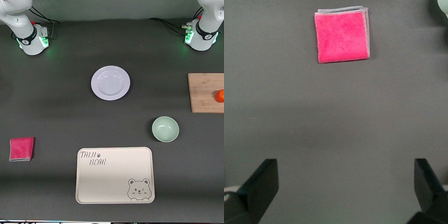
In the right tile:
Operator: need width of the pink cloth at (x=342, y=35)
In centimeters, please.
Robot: 12.1 cm
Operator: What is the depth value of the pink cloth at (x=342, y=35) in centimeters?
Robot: 53.6 cm
